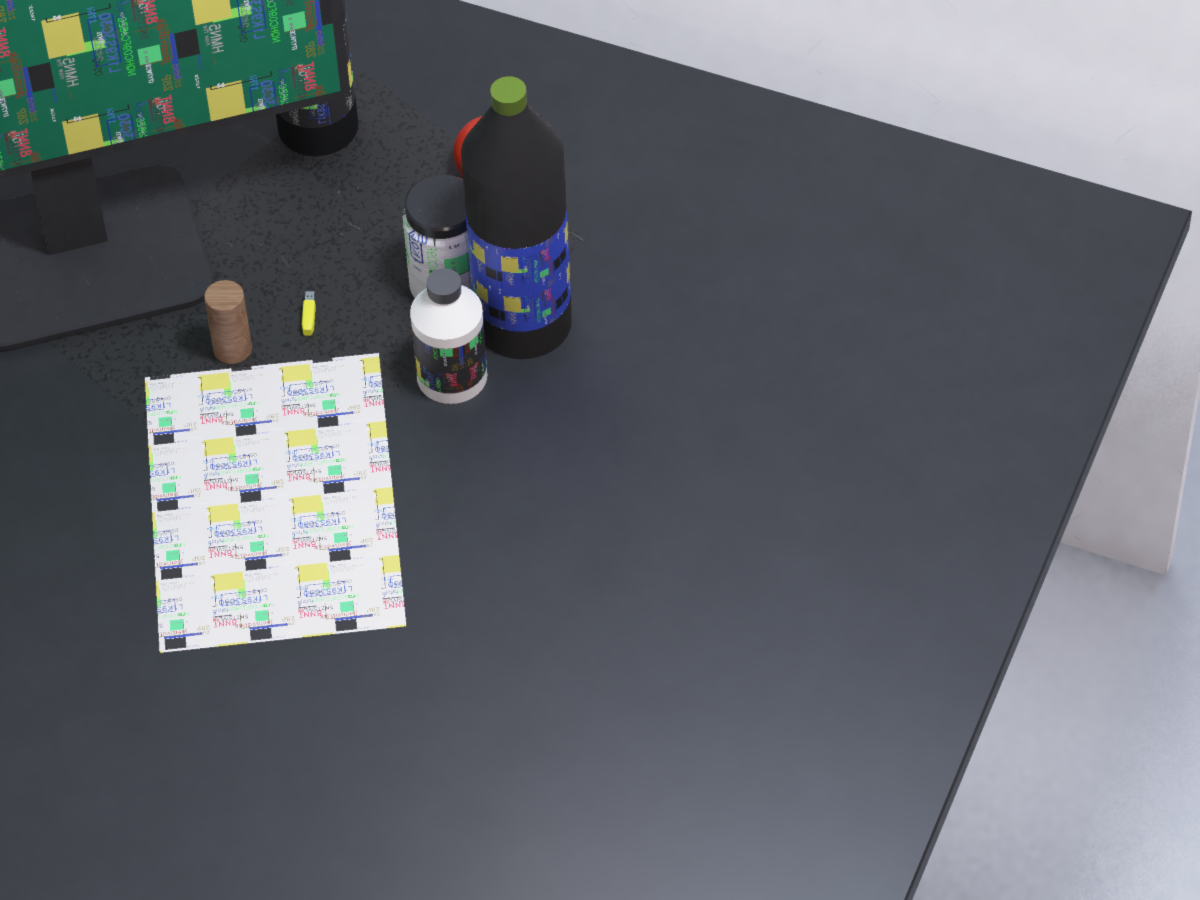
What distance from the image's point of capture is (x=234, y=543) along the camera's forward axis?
10.914 feet

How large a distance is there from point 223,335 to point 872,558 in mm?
611

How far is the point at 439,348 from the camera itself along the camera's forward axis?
10.984 ft

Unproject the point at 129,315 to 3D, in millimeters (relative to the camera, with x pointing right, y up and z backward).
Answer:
(-425, 121, -3469)

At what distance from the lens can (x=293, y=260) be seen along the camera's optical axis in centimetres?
351.4

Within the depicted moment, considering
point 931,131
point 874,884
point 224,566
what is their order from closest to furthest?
point 874,884 → point 224,566 → point 931,131

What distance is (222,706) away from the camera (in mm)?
3228

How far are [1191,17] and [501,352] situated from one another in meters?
0.704

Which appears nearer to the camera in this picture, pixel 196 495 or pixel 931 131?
pixel 196 495

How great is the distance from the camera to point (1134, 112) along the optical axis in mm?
3639

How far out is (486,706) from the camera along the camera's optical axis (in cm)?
322.1

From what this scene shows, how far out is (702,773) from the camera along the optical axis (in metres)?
3.177

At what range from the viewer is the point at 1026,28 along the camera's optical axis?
142.06 inches

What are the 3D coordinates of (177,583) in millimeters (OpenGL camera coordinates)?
(-363, -115, -3303)

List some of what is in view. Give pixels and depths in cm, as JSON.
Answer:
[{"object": "cylinder", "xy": [228, 321], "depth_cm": 339.5}]

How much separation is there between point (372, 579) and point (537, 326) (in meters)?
0.282

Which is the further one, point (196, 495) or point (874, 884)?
point (196, 495)

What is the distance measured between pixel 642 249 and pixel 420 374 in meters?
0.255
